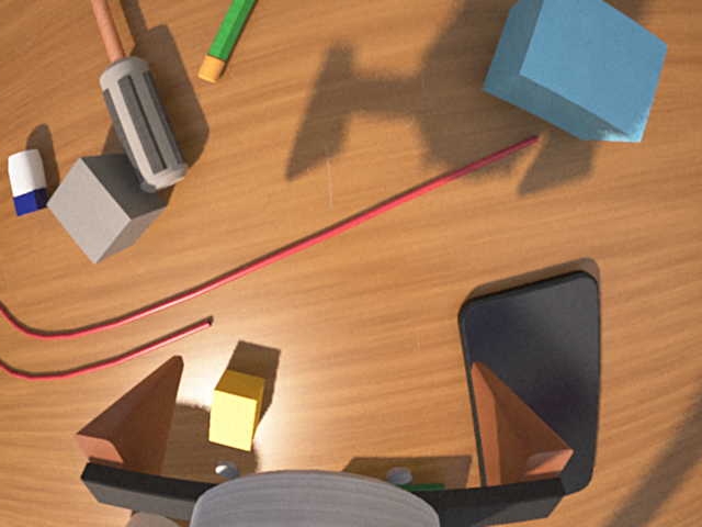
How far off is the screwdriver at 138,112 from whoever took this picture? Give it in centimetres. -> 15.0 cm
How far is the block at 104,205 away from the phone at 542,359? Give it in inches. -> 8.0 in
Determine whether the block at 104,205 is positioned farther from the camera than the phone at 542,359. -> No
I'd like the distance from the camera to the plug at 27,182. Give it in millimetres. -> 165 mm
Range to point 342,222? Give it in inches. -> 7.2 in
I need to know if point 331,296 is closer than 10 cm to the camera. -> No
